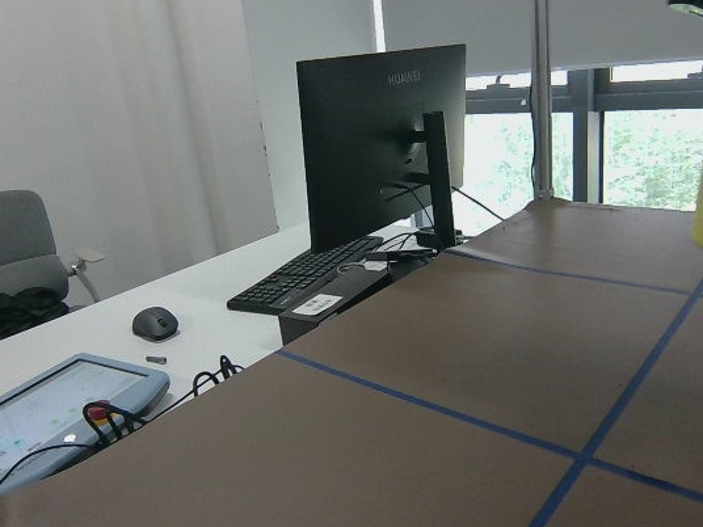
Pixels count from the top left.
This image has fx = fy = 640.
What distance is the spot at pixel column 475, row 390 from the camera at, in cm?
69.2
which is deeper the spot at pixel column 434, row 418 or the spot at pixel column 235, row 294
spot at pixel column 235, row 294
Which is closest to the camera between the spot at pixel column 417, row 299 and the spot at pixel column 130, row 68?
spot at pixel column 417, row 299
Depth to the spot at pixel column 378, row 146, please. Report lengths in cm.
117.6
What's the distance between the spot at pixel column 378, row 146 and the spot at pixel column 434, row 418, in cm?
64.8
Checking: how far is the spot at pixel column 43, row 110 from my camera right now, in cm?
252.0
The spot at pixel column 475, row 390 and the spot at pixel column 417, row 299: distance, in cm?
28.9
